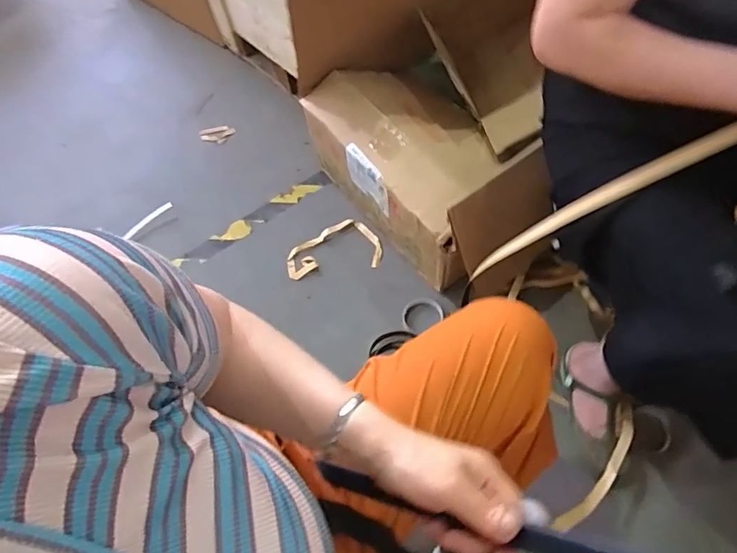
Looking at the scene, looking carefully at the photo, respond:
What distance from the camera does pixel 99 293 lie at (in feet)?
0.688

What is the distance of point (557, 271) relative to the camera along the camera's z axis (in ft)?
3.296

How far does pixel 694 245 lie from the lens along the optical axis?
0.526 metres

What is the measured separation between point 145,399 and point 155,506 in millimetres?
46

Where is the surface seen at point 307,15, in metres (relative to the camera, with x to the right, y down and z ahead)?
(-0.108, -0.475, 0.921)

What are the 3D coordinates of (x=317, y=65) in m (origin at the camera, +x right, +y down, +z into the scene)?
(-0.102, -0.429, 1.031)

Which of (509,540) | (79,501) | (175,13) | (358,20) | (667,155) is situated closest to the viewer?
(79,501)

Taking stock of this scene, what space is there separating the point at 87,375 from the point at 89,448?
0.029 meters

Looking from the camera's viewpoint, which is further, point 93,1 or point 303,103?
point 93,1

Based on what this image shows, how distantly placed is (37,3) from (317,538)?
80.29 inches

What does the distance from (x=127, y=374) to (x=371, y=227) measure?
93.3 centimetres

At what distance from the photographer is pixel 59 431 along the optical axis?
19.5cm

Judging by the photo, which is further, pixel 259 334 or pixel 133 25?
pixel 133 25

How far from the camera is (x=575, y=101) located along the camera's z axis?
2.103 ft

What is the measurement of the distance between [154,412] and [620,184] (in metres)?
0.574

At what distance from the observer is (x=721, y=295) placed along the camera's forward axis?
510 millimetres

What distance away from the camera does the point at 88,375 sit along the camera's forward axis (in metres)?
0.196

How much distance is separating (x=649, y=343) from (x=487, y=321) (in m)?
0.206

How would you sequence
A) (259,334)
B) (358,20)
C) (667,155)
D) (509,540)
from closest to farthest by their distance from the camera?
(509,540)
(259,334)
(667,155)
(358,20)

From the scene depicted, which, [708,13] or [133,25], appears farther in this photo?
[133,25]

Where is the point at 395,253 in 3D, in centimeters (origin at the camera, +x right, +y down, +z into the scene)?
(6.0, -5.0, 108.6)

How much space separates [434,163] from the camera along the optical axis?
2.970 feet

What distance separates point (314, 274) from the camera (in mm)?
1082
